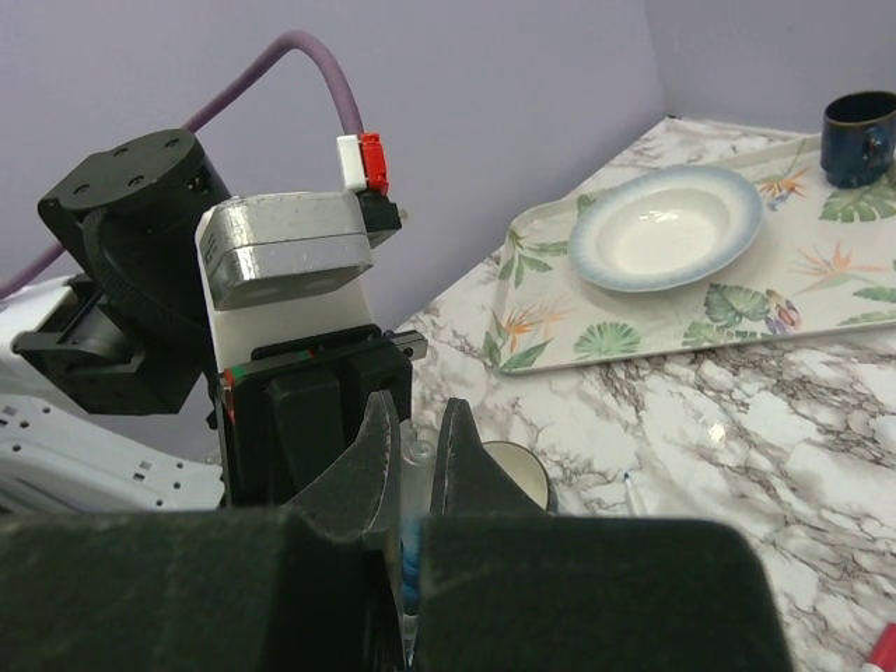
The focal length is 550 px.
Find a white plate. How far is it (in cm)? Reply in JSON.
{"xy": [669, 227], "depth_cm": 64.6}
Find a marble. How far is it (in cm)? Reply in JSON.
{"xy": [763, 440], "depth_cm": 45.6}
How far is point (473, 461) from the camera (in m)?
0.10
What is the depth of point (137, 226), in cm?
20.3
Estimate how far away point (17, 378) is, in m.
0.29
